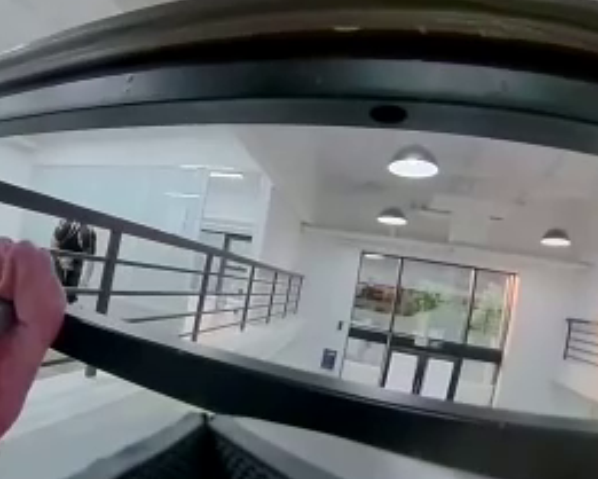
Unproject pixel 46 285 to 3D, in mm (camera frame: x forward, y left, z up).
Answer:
(192, 168, -31)

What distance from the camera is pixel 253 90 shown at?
18.6cm

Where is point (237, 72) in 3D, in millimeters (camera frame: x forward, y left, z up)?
(185, 32, 96)

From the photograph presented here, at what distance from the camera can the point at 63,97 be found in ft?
0.695

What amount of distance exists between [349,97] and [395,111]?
2.5 centimetres

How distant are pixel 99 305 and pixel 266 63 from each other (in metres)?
1.719

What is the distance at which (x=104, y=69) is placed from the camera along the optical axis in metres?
0.200

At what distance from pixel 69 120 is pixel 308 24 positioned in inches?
7.70

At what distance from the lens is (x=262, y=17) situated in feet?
0.578

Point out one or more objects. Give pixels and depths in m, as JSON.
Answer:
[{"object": "handrail", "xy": [427, 35], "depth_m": 0.161}, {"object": "cloth", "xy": [28, 315], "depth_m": 0.184}]

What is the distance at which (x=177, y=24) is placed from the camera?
0.611 ft

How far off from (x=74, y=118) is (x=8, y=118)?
8.5 centimetres

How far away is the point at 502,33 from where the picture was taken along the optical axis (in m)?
0.155

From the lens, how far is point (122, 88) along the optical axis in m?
0.200

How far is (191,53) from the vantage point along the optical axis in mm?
187
